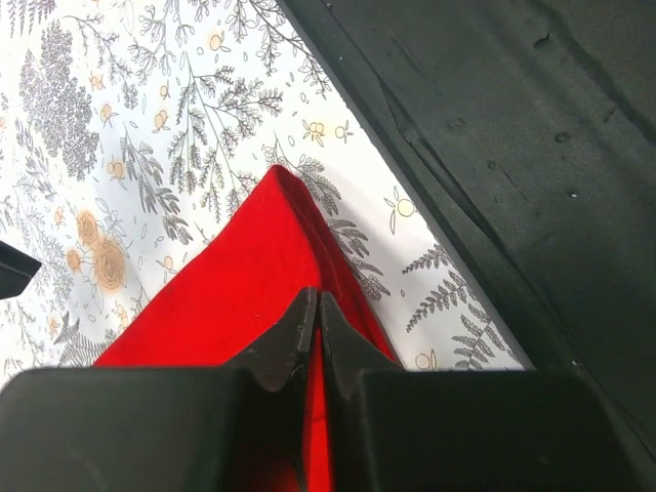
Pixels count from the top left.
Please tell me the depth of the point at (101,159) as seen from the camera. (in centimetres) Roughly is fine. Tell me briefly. Looks like 32cm.
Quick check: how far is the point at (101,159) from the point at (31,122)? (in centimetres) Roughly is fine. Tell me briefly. Around 13cm, point to point.
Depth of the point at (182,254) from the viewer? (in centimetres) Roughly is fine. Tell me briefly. Close to 28cm.
